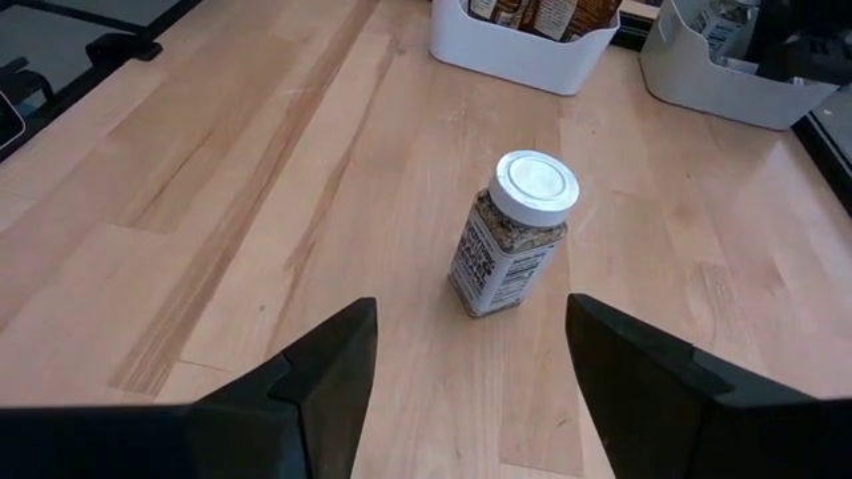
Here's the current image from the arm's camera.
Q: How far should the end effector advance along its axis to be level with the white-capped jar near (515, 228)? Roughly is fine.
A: Close to 12 cm.
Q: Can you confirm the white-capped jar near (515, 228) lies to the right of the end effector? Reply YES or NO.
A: YES
